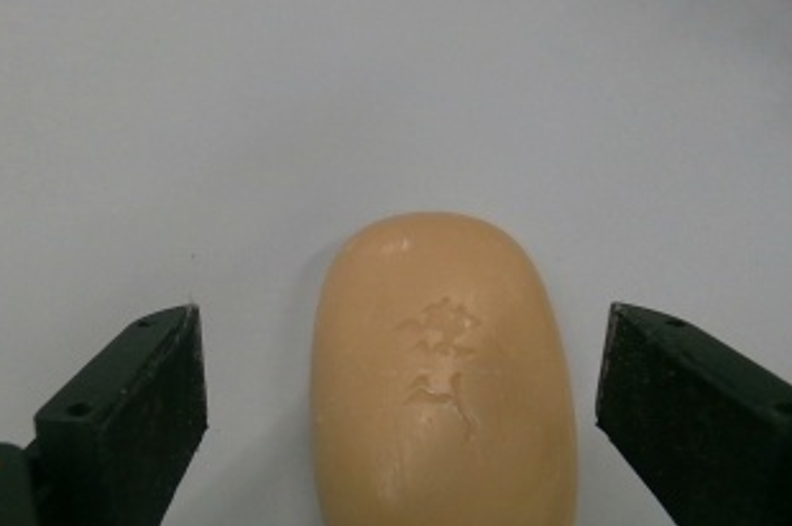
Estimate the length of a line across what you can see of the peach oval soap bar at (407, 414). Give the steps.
True size: about 5.6 cm
Opposite edges: (314, 421), (571, 403)
Apparent size = sqrt((571 - 314)^2 + (421 - 403)^2) = 258 px
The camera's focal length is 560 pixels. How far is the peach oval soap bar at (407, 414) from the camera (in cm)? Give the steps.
Depth = focal length * true size / apparent size = 560 * 5.6 / 258 = 12.2 cm
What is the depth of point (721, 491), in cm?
7.1
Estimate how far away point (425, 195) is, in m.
0.17
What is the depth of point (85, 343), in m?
0.15
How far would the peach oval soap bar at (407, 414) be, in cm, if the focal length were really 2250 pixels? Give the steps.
Depth = focal length * true size / apparent size = 2250 * 5.6 / 258 = 48.8 cm
